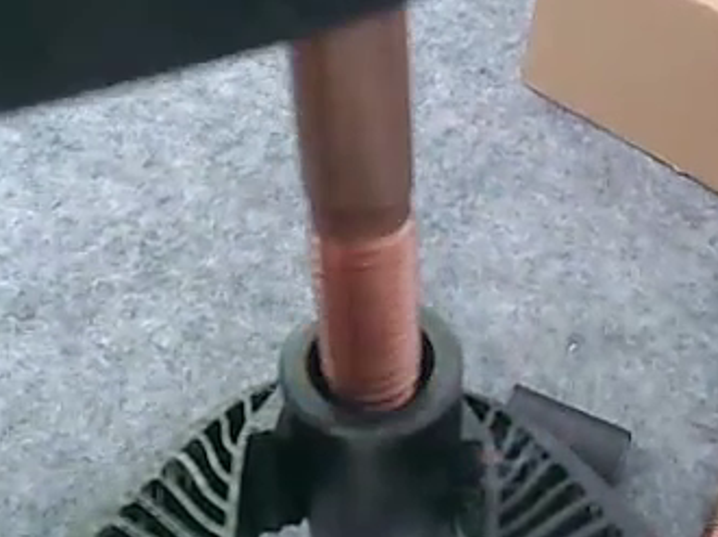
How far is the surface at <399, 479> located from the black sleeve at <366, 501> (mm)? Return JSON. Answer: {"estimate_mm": 5}
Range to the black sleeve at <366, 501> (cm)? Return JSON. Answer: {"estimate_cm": 11.7}
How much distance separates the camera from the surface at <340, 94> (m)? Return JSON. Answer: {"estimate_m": 0.091}
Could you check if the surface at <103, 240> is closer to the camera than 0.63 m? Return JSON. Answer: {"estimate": true}
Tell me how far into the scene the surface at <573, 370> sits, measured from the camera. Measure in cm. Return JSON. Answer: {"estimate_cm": 28.6}
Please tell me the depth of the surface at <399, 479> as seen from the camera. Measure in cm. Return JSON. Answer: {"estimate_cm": 11.5}
